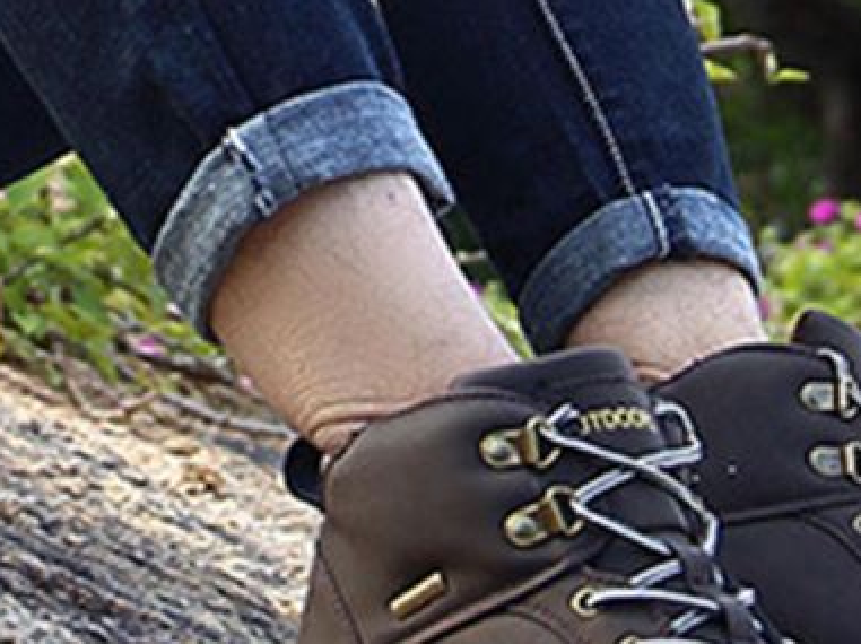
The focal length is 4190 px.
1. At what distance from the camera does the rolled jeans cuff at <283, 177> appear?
4.7 feet
